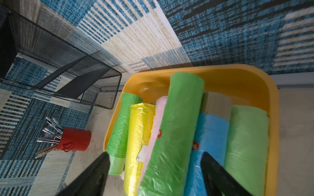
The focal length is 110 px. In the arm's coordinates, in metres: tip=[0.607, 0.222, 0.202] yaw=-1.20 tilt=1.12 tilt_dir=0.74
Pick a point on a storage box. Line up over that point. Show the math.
Storage box: at (221, 71)
Where the gripper would land: (167, 161)
Gap right in the picture ≈ 0.069 m
Gap up in the picture ≈ 0.134 m
Picture right, in the arm's axes = (cos(yaw), sin(yaw)) = (cos(-1.20), sin(-1.20)) = (0.362, -0.932)
Picture up, in the arm's axes = (-sin(yaw), cos(yaw)) = (0.932, 0.362)
Move = gap right · picture right + gap up · picture up = 0.069 · (0.362, -0.932) + 0.134 · (0.932, 0.362) = (0.150, -0.016) m
Target = tip + move = (0.607, 0.222) + (0.150, -0.016) = (0.757, 0.206) m
Length of the move = √(0.150² + (-0.016)²) = 0.151 m
Lined up to begin with (within 0.02 m)? 0.151 ≥ 0.02, so no
